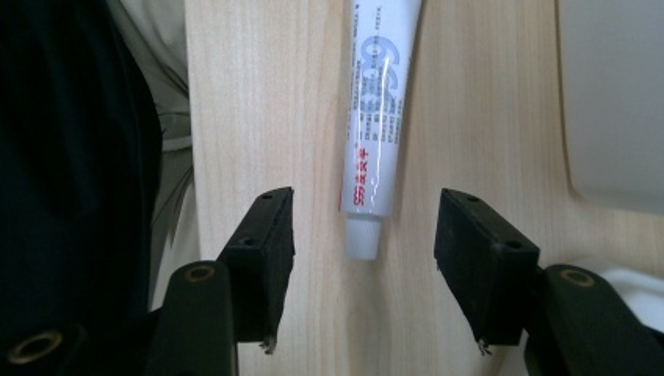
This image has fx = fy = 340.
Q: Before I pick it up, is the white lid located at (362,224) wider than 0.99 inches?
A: no
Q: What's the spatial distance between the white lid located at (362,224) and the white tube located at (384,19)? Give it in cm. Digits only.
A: 8.4
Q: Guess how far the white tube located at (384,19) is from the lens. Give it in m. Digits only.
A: 0.139
